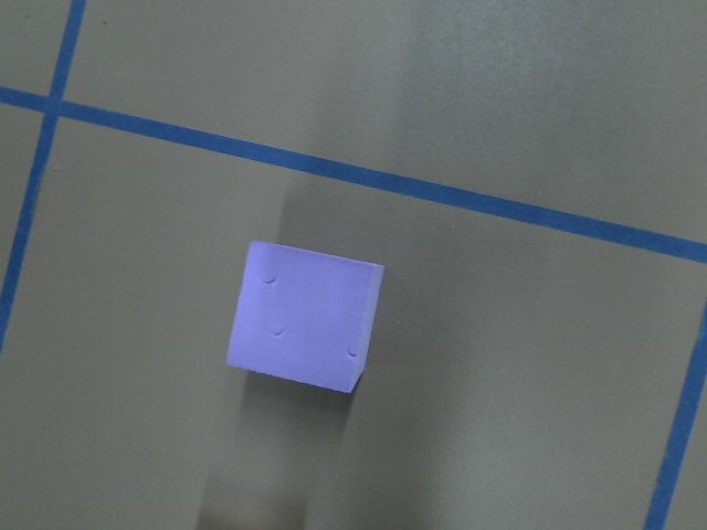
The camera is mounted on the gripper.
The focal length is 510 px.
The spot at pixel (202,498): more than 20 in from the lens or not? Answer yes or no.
No
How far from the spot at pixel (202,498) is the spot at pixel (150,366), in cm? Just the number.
8.6
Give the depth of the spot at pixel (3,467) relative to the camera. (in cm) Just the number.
32.3
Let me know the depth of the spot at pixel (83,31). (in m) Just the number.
0.317
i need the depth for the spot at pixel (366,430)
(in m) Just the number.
0.295
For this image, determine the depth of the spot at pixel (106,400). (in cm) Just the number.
31.4
